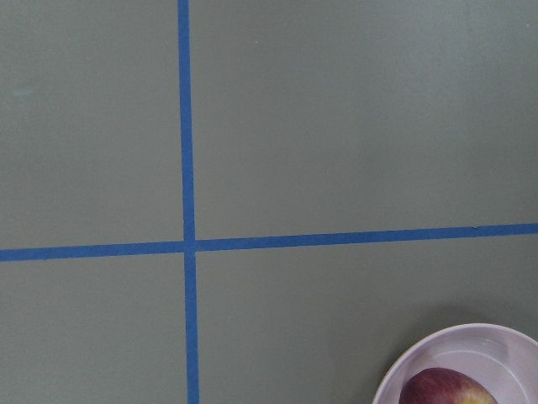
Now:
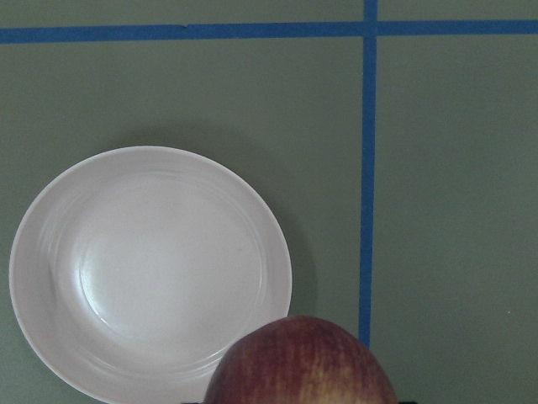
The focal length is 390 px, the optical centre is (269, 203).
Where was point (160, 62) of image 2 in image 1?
[459, 254]
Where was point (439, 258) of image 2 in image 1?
out of view
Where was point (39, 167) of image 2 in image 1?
[365, 339]
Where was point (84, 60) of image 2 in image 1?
[405, 254]
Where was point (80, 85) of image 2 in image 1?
[401, 273]
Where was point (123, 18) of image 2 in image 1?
[433, 223]
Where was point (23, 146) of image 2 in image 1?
[355, 322]
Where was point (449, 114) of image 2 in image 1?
out of view
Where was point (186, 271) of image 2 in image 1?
out of view
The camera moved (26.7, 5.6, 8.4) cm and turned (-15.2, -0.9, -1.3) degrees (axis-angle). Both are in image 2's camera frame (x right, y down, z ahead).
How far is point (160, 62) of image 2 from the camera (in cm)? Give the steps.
Match in image 1: (459, 254)
Lens distortion: small
Without the rotation = (459, 254) rotated by (15.2, 0.9, 1.3) degrees = (466, 154)
Parallax in x = 466 − 160 = 306 px
Pixels from centre = 466 − 269 = 197 px
Depth = (focal length × move right − pixels from centre × move ahead) / parallax = (390 × 26.7 − 197 × 8.4) / 306 = (10413 − 1654.8) / 306 = 8758.2 / 306 = 28.6 cm
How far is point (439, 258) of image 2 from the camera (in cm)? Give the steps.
Match in image 1: out of view, so can't triangulate
Depth ≈ 32.8 cm
